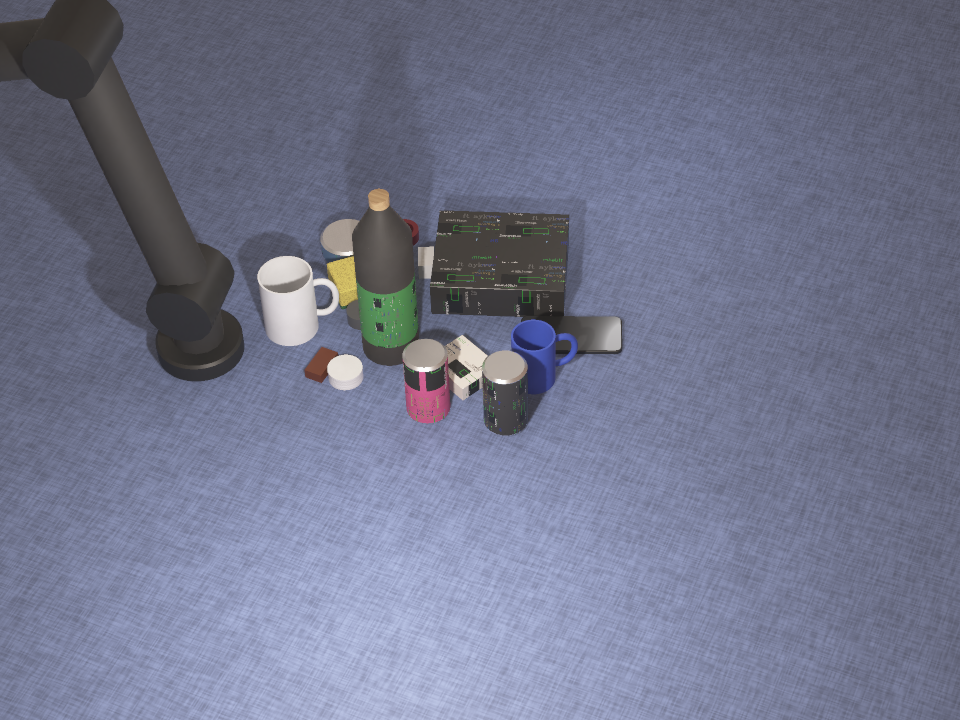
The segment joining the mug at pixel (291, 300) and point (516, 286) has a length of 0.35 m.
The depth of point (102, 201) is 3.37 m.
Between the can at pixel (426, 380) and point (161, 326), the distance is 0.41 m.
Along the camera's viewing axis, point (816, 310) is 3.15 m out.
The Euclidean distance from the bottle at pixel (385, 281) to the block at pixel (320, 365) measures 0.20 m.
